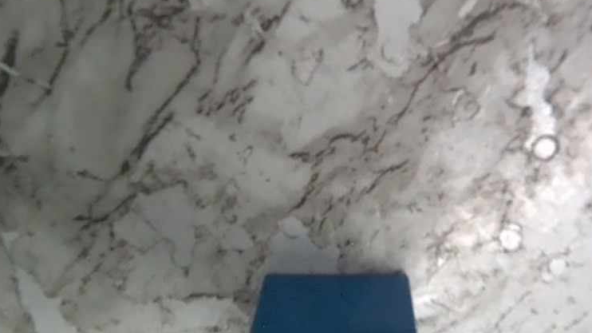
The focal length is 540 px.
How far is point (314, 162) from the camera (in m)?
0.104
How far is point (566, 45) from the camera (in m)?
0.096
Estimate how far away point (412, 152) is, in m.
0.103
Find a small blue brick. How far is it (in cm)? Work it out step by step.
Location: (318, 313)
Edges: (254, 320), (411, 307)
Size in the image = √((411 − 254)² + (320 − 307)²) = 158 px
Actual size ≈ 3.0 cm
Depth = focal length × actual size ÷ size in the image = 540 × 3.0 ÷ 158 = 10.3 cm
